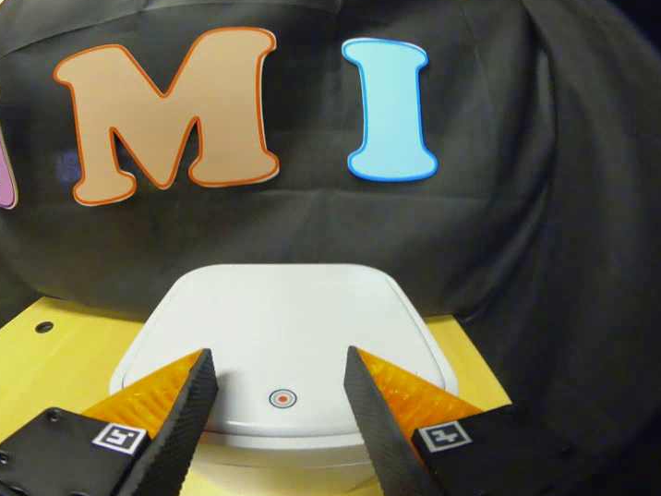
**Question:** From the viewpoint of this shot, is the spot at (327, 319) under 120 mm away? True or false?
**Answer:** false

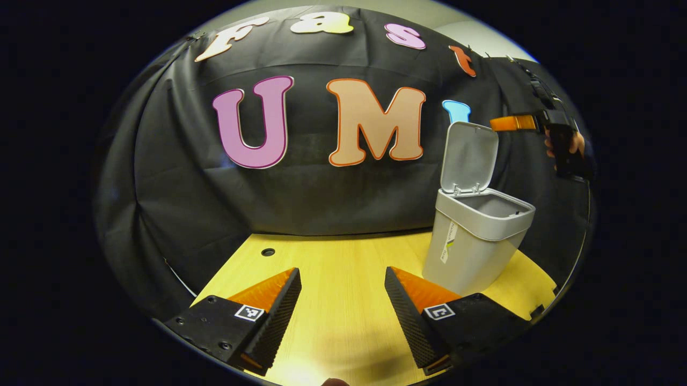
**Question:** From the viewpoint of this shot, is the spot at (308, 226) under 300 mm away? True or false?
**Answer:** false

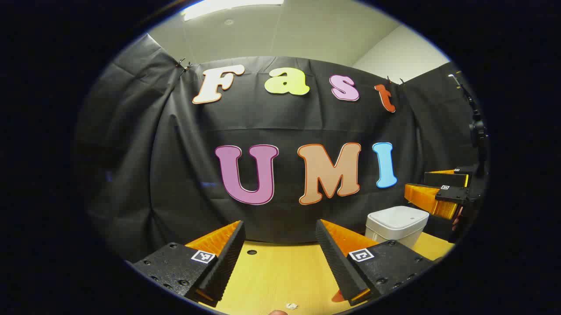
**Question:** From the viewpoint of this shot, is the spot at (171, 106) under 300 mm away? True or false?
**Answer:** false

